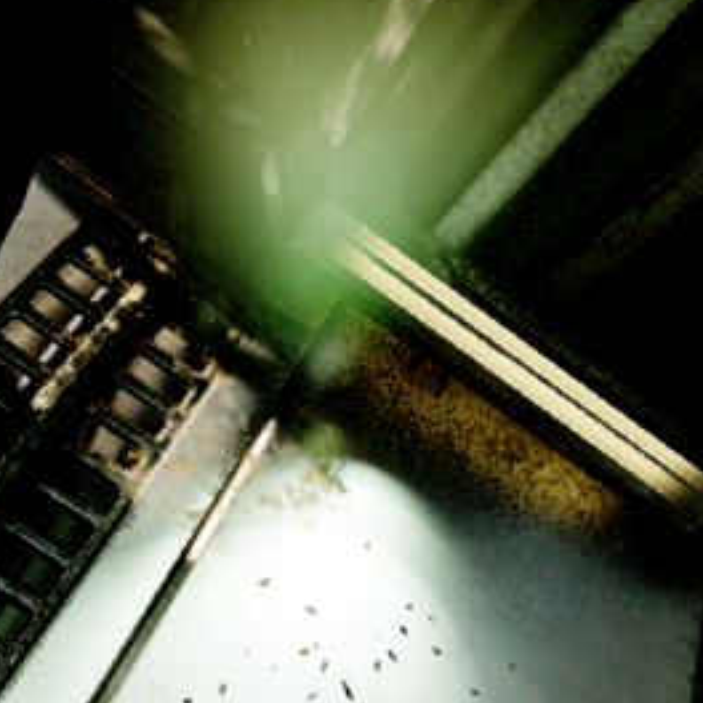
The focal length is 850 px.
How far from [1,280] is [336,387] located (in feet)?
3.26

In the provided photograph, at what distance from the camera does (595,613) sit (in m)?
2.61

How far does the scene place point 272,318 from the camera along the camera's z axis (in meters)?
2.58

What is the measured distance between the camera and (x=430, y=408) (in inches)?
107

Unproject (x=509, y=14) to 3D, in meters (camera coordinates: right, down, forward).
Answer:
(0.38, -0.81, 2.15)

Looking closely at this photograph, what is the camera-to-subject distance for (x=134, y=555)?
200cm

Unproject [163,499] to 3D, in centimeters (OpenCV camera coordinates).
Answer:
(-48, 38, 211)

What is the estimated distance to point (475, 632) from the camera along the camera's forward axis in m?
2.37

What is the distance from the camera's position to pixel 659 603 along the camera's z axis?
108 inches

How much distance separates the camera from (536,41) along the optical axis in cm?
208

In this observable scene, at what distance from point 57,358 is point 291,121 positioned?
4.29ft

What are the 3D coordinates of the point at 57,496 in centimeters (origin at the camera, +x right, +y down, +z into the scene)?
(-72, 36, 202)

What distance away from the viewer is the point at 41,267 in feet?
7.61

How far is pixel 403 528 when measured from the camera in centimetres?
244
